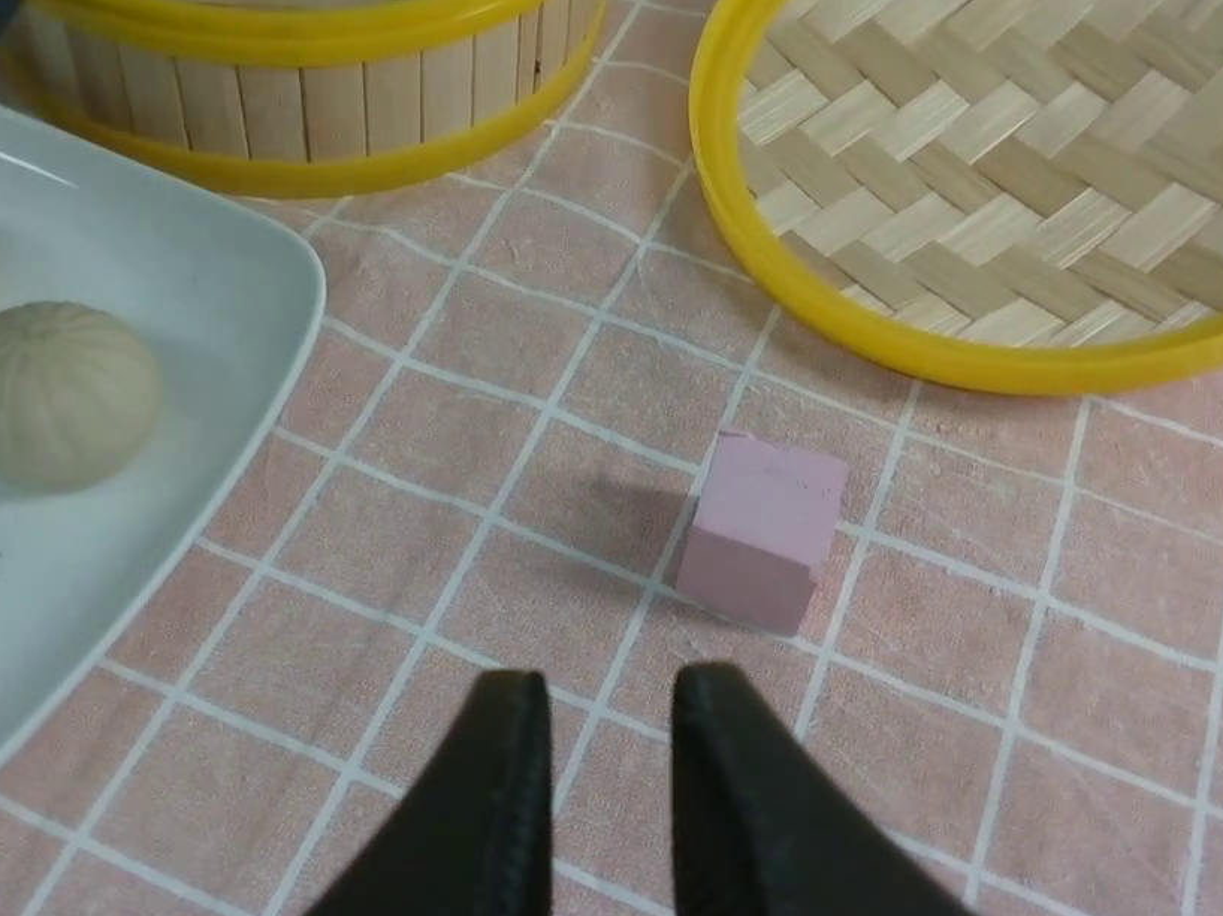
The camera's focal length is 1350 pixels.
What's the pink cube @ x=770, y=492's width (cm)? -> 3.4 centimeters.
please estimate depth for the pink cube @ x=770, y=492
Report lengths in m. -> 0.344 meters.
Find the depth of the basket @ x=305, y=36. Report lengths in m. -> 0.402 meters.
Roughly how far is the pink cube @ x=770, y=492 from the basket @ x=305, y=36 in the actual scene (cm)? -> 19.3 centimeters.
